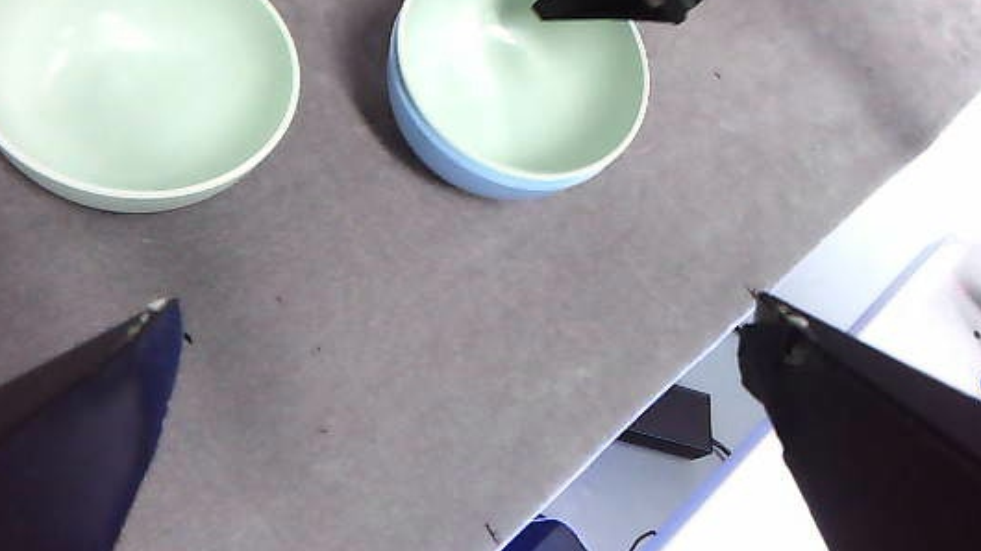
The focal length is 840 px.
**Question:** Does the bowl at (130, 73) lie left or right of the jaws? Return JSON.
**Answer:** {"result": "left"}

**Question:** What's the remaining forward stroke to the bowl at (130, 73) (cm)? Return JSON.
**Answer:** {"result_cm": 28.3}

